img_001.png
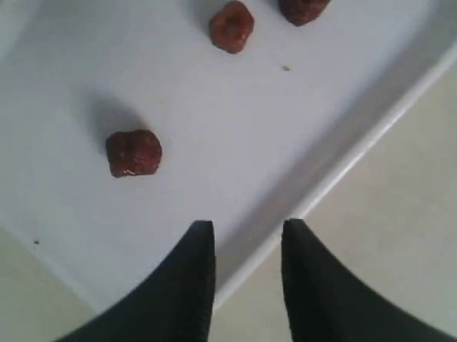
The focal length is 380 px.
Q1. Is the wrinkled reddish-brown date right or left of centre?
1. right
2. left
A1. 2

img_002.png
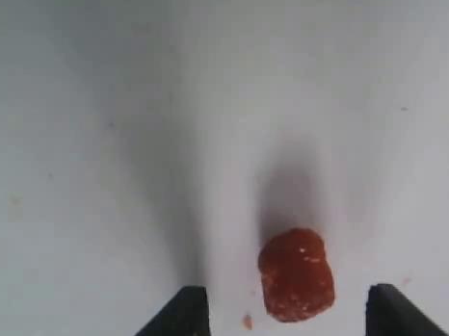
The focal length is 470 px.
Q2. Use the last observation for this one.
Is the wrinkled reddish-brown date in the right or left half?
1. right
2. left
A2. 1

